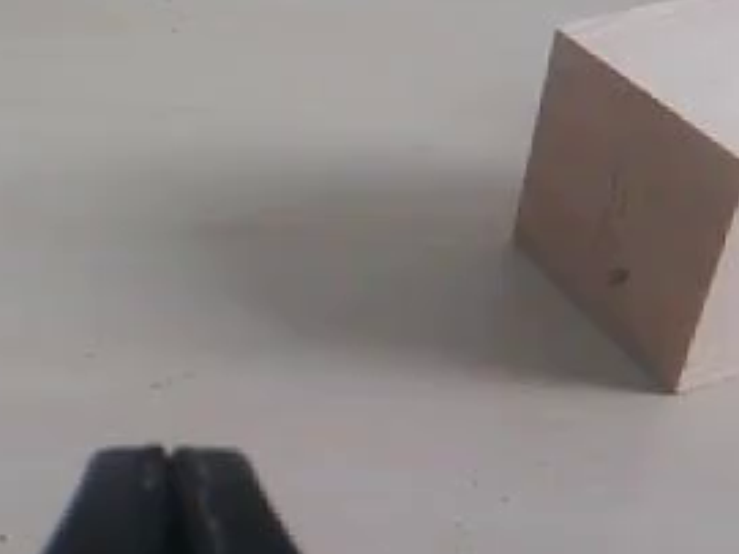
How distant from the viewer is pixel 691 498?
1.216 ft

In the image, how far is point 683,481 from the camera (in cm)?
37.5

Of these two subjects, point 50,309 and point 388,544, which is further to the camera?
point 50,309

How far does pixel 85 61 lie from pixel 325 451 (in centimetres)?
21.7

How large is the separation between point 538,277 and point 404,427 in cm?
8.4

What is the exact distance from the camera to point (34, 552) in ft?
1.074

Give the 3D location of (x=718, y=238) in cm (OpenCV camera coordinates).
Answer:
(8.9, -1.1, 36.8)

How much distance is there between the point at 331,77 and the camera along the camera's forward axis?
51.8cm

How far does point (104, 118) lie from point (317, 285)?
4.60 inches

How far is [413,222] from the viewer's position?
0.450 meters

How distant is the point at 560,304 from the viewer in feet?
1.399

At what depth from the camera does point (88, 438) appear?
1.176ft

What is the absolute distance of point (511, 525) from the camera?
35.5 centimetres

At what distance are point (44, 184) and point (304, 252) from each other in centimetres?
9.3

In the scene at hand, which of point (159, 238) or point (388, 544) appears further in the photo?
point (159, 238)

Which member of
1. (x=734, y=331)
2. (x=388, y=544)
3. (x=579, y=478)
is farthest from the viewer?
(x=734, y=331)

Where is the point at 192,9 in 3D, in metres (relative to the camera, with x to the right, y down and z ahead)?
(-0.073, -0.112, 0.551)

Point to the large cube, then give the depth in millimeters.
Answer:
(734, 170), 356 millimeters
